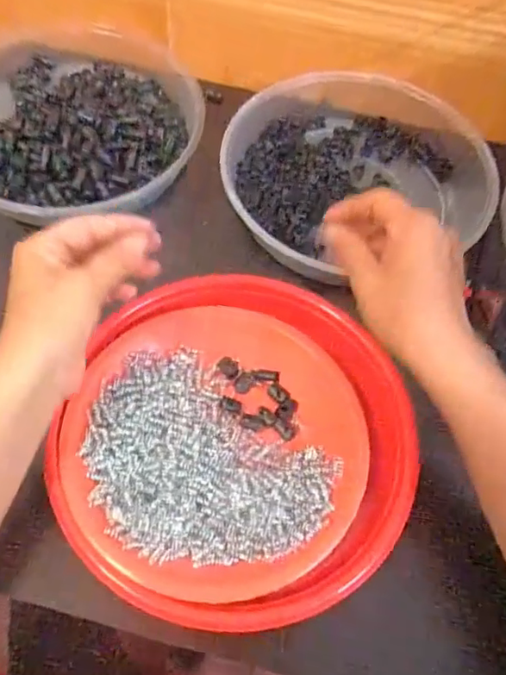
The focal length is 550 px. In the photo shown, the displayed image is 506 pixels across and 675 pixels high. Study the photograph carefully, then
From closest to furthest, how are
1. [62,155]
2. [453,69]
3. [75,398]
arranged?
[75,398] < [62,155] < [453,69]

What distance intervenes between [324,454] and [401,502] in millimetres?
57

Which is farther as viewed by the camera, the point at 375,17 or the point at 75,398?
the point at 375,17

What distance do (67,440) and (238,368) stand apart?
0.425 ft

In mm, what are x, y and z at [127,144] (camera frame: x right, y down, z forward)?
(-110, -168, 490)

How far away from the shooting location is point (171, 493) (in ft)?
1.12

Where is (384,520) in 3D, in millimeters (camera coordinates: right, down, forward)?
(84, 117, 346)

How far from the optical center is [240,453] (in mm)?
368

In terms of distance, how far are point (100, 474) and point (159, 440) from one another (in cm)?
4.4

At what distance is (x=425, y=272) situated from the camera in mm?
324

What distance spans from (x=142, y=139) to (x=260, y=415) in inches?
10.93

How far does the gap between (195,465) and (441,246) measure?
20.2 cm

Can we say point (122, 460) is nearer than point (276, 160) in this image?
Yes

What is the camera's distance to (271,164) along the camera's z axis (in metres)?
0.51

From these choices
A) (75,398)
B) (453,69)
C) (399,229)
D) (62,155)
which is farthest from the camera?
(453,69)

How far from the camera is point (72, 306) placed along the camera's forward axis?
29.7cm

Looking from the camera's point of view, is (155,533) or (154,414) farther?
(154,414)

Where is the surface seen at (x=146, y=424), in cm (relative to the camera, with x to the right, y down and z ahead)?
(-7.2, 5.9, 36.2)

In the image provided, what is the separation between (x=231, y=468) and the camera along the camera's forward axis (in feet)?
1.17

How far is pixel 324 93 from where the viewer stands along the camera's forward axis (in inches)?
22.12

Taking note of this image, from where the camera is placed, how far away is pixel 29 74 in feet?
1.83

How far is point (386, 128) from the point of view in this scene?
0.55 meters

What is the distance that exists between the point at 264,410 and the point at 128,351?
0.346ft
